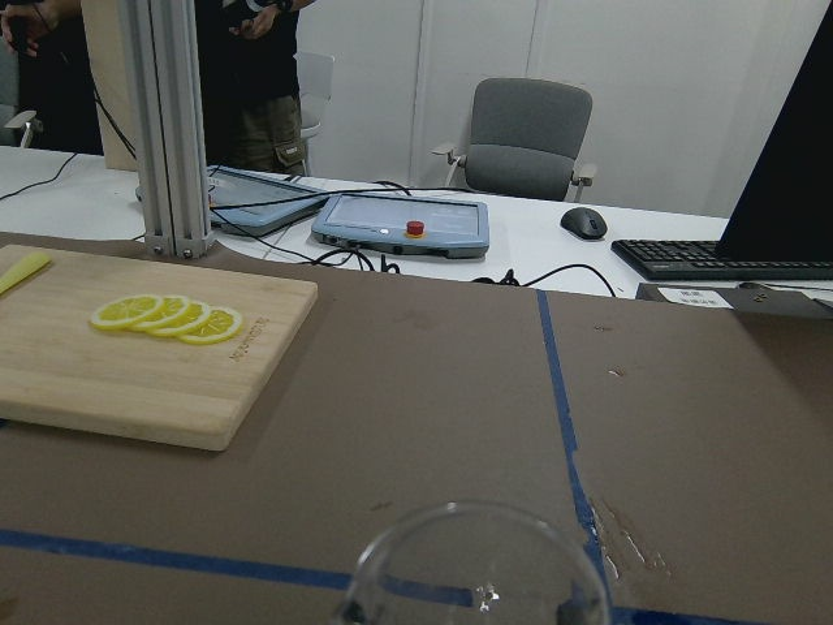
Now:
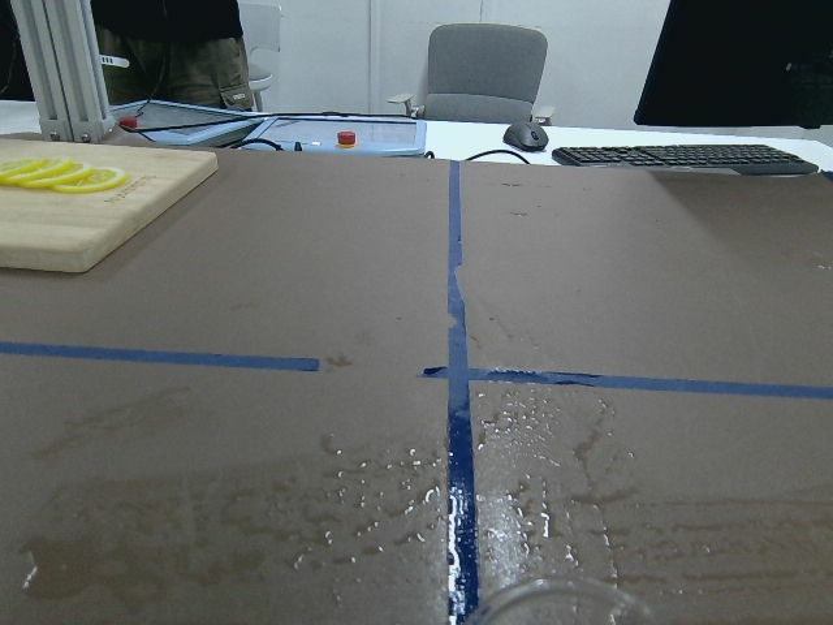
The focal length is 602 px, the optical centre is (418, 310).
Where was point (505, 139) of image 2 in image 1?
[563, 224]
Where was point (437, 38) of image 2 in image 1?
[483, 91]
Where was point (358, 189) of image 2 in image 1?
[456, 331]
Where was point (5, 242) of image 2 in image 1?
[151, 419]
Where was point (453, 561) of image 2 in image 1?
out of view
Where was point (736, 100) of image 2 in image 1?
[816, 238]
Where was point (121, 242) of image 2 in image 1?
[251, 409]
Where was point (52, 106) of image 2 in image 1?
[158, 219]
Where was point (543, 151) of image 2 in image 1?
[602, 240]
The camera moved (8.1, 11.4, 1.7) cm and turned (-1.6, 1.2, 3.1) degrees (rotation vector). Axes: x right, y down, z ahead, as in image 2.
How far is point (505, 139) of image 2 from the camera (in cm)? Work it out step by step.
In image 1: (563, 224)
Lens distortion: small
Without the rotation = (563, 224) rotated by (1.6, -1.2, -3.1) degrees = (545, 200)
Disparity in y = 200 - 139 = 61 px
Pixels from centre = 200 - 310 = -110 px
Depth = (focal length * move down - pixels from centre * move ahead) / disparity = (602 * 11.4 - (-110) * 1.7) / 61 = (6862.8 - (-187)) / 61 = 7049.8 / 61 = 115.6 cm
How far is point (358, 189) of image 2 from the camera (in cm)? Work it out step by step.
In image 1: (456, 331)
Lens distortion: small
Without the rotation = (456, 331) rotated by (1.6, -1.2, -3.1) degrees = (444, 312)
Disparity in y = 312 - 189 = 123 px
Pixels from centre = 312 - 310 = 2 px
Depth = (focal length * move down - pixels from centre * move ahead) / disparity = (602 * 11.4 - 2 * 1.7) / 123 = (6862.8 - 3.4) / 123 = 6859.4 / 123 = 55.8 cm
